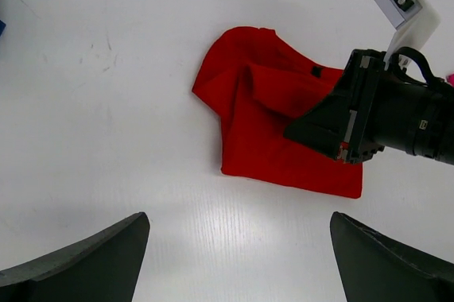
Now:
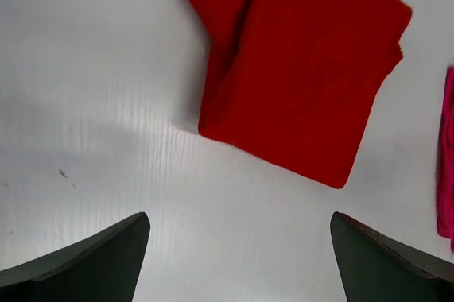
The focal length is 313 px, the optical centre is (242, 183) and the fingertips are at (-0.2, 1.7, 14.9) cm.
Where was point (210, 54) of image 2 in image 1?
[221, 125]
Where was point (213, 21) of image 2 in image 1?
[216, 106]
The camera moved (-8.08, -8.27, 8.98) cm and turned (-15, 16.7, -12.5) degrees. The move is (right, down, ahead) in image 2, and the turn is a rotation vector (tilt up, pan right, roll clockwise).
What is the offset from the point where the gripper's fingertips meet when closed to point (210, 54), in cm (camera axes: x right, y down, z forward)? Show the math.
Match in image 1: (221, 125)
Lens distortion: small
Corrected for the turn = (221, 125) rotated by (15, -16.7, 12.5) degrees = (144, 12)
Parallax in x = 144 − 210 = -66 px
Pixels from centre = 144 − 242 = -98 px
Depth = (focal length × move right − pixels from centre × move ahead) / parallax = (313 × (-8.08) − (-98) × 8.98) / (-66) = (-2529.04 − (-880.04)) / (-66) = -1649 / (-66) = 25.0 cm
Right of the camera = (x − centre x) × depth / focal length = (210 − 242) × 25.0 / 313 = -2.6 cm
Down from the camera = (y − centre y) × depth / focal length = (54 − 183) × 25.0 / 313 = -10.3 cm
From the fingertips = (right, down, depth) − fingertips = (-2.6, -10.3, 25.0) − (-0.2, 1.7, 14.9) = (-2.4, -12.0, 10.1) cm
Between the fingers? no
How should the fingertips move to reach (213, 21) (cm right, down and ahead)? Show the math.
Match in image 1: (216, 106)
Lens distortion: small
Corrected for the turn = (216, 106) rotated by (15, -16.7, 12.5) degrees = (142, -14)
Parallax in x = 142 − 213 = -71 px
Pixels from centre = 142 − 242 = -100 px
Depth = (focal length × move right − pixels from centre × move ahead) / parallax = (313 × (-8.08) − (-100) × 8.98) / (-71) = (-2529.04 − (-898)) / (-71) = -1631.04 / (-71) = 23.0 cm
Right of the camera ≈ -2.1 cm
Down from the camera ≈ -12.1 cm
From the fingertips = (right, down, depth) − fingertips = (-2.1, -12.1, 23.0) − (-0.2, 1.7, 14.9) = (-1.9, -13.8, 8.1) cm
Between the fingers? no
